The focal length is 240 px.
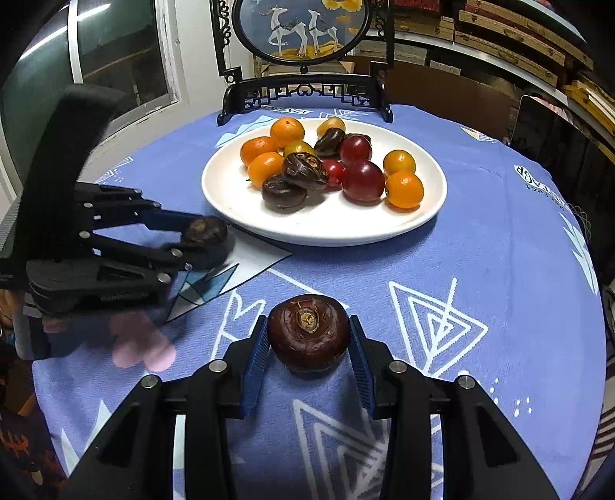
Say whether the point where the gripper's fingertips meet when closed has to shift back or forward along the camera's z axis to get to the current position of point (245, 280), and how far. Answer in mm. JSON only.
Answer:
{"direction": "forward", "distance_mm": 41}

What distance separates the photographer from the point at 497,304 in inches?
5.61

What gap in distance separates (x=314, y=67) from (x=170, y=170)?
3.951 ft

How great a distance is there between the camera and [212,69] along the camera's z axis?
981mm

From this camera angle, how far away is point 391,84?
0.88m

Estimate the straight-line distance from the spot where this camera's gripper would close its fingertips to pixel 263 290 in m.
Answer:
0.05

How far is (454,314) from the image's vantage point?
143mm

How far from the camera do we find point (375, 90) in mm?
425

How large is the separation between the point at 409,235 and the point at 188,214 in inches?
7.47

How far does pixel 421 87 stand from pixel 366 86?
0.71 m

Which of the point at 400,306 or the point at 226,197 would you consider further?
the point at 226,197

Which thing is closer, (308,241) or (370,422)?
(370,422)

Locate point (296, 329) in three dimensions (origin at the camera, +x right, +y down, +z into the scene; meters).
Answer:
(-0.006, 0.031, 0.108)

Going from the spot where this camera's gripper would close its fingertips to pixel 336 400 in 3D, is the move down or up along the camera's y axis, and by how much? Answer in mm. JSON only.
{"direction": "down", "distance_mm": 40}

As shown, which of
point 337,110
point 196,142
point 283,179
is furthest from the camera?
point 337,110

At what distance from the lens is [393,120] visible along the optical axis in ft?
1.40

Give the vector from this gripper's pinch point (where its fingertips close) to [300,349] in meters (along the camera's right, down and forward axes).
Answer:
(-0.005, 0.002, -0.028)

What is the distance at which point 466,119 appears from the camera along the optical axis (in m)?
0.76

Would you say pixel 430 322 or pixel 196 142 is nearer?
pixel 430 322

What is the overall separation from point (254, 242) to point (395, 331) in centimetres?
13.0

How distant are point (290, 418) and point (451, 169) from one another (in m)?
0.35

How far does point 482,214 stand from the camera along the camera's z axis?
0.21 m

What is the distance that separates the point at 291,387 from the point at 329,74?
22.42 inches

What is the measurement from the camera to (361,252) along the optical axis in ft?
0.60

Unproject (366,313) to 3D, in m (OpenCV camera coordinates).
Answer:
(0.038, 0.034, 0.149)

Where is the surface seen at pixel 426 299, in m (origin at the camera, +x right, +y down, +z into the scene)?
(0.084, 0.026, 0.153)

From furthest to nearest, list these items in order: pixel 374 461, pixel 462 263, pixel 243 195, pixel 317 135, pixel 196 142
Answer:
pixel 196 142 > pixel 317 135 > pixel 243 195 > pixel 462 263 > pixel 374 461
